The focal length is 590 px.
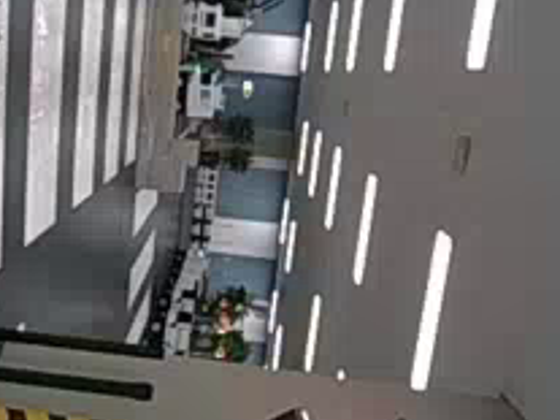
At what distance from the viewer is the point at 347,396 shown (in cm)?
310.4

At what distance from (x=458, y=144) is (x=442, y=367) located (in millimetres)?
1522

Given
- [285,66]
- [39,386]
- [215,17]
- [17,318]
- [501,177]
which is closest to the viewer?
[39,386]

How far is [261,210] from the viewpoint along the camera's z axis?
13.699 metres

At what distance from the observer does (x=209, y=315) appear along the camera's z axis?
34.389ft

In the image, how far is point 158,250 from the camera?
911.8 cm

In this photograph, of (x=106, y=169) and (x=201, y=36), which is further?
(x=201, y=36)

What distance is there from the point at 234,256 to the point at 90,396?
1113.6 cm

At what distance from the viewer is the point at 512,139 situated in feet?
11.651

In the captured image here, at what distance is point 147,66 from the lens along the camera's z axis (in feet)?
21.085

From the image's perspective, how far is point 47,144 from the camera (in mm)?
3302

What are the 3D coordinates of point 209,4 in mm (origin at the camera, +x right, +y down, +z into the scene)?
(-1067, -3097, 8610)

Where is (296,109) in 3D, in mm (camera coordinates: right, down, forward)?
(314, -2265, 13309)

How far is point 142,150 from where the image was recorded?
6.503 metres

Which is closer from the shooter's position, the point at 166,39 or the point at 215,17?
the point at 166,39

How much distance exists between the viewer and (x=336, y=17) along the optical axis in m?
9.942

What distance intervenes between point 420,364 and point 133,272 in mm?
3732

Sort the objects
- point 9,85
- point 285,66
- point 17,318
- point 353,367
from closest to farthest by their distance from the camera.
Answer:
point 9,85, point 17,318, point 353,367, point 285,66

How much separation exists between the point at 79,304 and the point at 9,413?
2150 millimetres

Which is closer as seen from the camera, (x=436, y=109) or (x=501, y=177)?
(x=501, y=177)

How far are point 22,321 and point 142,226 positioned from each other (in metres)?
4.047

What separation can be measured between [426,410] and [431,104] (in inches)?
107.14

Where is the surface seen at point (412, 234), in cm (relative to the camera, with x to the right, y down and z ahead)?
(107.0, 19.4, 512.0)
